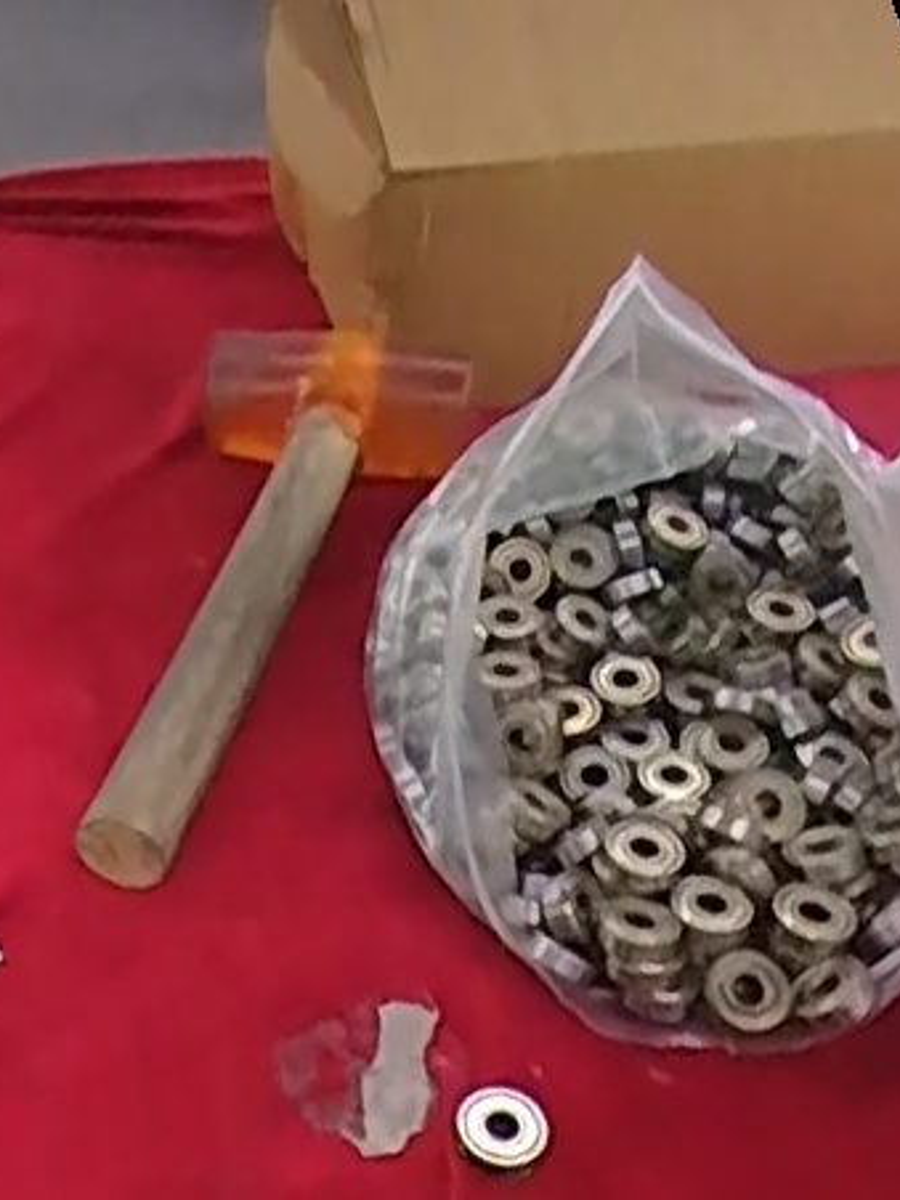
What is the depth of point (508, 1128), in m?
0.37
